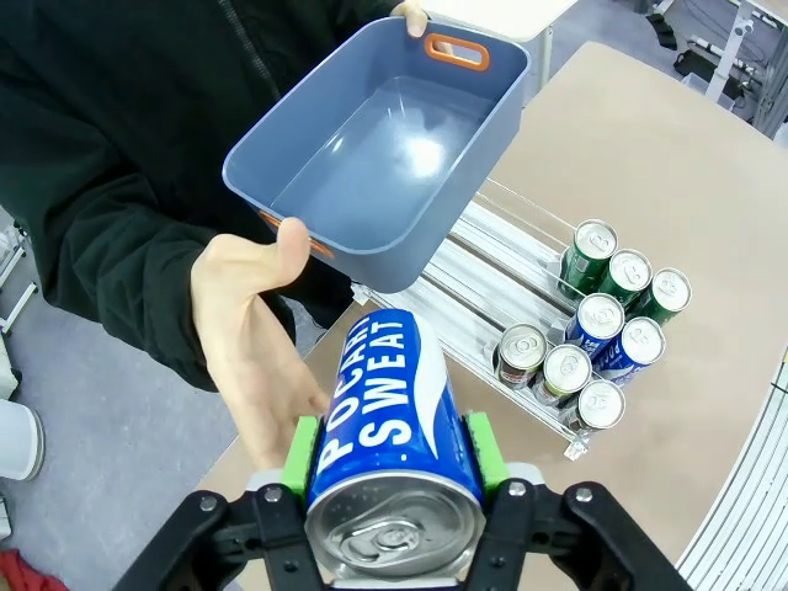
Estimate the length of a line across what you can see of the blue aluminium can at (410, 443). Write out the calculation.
True size ≈ 4.3 cm
Opposite edges: (319, 443), (468, 443)
Size in pixels = 468 − 319 = 149 px
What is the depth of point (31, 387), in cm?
172.1
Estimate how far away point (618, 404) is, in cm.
41.2
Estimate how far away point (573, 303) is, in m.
0.58
